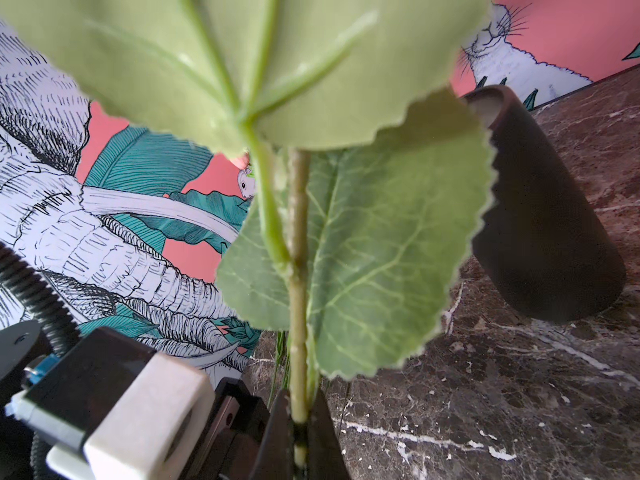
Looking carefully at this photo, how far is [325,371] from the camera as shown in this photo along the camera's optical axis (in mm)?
72

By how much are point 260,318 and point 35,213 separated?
2.263 feet

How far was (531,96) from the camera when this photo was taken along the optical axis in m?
0.487

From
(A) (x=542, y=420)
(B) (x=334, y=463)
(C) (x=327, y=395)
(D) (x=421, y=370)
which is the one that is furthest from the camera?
(C) (x=327, y=395)

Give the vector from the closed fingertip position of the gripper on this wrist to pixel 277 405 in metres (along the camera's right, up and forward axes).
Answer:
(-0.005, 0.007, -0.015)

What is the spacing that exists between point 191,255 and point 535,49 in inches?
29.54

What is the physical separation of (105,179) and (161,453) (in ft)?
2.243

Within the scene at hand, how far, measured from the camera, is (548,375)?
270mm

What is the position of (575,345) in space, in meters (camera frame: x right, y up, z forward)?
(0.236, -0.092, 0.269)

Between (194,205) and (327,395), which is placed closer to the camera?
(327,395)

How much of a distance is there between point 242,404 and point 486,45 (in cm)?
57.0

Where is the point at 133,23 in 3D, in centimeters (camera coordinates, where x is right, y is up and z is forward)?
(-3.4, 3.7, 4.7)

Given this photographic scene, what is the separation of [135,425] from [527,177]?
9.87 inches

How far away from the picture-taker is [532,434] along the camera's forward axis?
0.834ft

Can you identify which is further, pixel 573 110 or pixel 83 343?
pixel 573 110

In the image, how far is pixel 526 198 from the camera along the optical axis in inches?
8.13

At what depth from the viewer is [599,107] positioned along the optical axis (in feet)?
1.276

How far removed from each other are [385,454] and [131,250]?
0.616 meters

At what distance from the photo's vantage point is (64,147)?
526 millimetres

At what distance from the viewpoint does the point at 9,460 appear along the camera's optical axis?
0.364ft

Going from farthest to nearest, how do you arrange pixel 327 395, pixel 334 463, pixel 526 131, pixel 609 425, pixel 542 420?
pixel 327 395 > pixel 542 420 > pixel 609 425 > pixel 526 131 > pixel 334 463

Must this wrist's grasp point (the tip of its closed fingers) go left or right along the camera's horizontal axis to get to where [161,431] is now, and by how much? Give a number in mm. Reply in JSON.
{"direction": "left", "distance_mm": 40}

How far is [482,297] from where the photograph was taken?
354 millimetres

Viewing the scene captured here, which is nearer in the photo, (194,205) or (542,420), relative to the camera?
(542,420)

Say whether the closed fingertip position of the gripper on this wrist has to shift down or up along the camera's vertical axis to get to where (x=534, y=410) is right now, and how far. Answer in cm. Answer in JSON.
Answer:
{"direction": "down", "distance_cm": 9.4}

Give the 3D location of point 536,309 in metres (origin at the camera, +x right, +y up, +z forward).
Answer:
(0.210, -0.063, 0.281)

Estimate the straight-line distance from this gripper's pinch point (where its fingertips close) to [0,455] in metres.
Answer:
0.147
